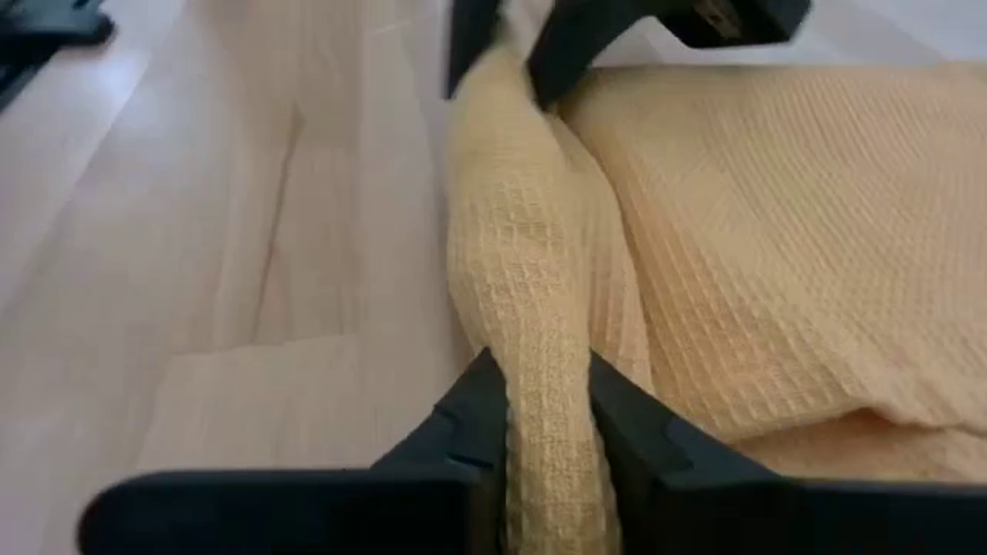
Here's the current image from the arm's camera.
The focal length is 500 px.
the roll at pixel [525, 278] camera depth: 10 cm.
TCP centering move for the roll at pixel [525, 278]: Left by 0 cm, up by 2 cm.
